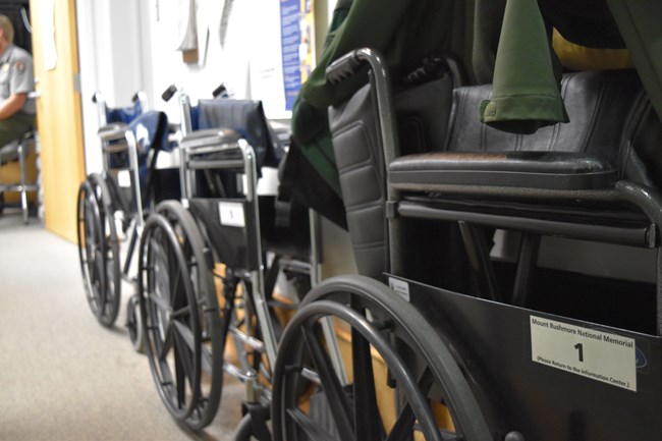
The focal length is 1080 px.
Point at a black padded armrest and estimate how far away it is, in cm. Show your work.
Location: (501, 170)
Endpoints: (389, 170), (615, 170)
Size in pixels = 615 - 389 = 226 px
True size ≈ 33.0 cm
Depth = focal length × true size / size in pixels = 1080 × 33.0 / 226 = 157.7 cm
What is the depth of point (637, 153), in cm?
162.4
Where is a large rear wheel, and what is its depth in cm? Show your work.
Location: (196, 309)
Endpoints: (165, 203), (202, 427)
Size in pixels = √((202 - 165)² + (427 - 203)²) = 227 px
True size ≈ 56.8 cm
Depth = focal length × true size / size in pixels = 1080 × 56.8 / 227 = 270.2 cm
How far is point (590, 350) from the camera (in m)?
1.54
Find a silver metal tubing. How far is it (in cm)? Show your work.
Location: (258, 243)
Endpoints: (243, 140), (272, 368)
Size in pixels = √((272 - 243)² + (368 - 140)²) = 230 px
True size ≈ 56.0 cm
Depth = focal length × true size / size in pixels = 1080 × 56.0 / 230 = 263.0 cm
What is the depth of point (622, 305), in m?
1.84
